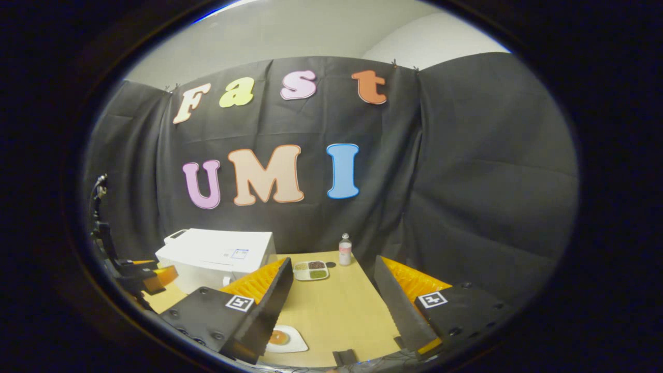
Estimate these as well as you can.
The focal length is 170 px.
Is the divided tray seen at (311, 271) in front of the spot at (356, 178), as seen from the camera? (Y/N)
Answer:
Y
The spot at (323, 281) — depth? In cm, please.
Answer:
~67.2 centimetres
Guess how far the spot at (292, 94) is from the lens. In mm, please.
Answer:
~756 millimetres
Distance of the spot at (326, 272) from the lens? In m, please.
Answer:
~0.732 metres
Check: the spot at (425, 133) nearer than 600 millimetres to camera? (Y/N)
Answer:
N
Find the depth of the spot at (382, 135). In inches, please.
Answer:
~35.4 inches
